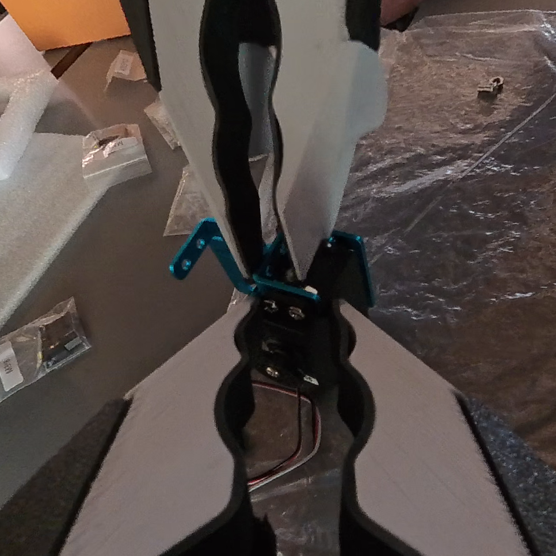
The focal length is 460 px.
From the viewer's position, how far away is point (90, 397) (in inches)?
8.53

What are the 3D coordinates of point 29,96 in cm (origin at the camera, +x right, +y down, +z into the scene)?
(-18.5, -12.9, 38.5)

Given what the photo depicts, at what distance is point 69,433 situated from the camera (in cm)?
20.7

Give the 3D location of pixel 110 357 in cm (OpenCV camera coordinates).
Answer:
(-8.1, 4.2, 22.8)

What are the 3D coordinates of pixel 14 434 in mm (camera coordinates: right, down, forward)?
(-124, 76, 216)

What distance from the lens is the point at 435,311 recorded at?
19.0cm

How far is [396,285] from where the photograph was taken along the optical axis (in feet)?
0.669

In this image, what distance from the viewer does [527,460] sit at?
0.074 meters

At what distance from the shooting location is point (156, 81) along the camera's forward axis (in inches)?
6.17

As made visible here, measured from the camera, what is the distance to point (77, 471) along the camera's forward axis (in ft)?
0.247

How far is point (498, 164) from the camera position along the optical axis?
0.229 meters

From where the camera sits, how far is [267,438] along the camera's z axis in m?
0.177
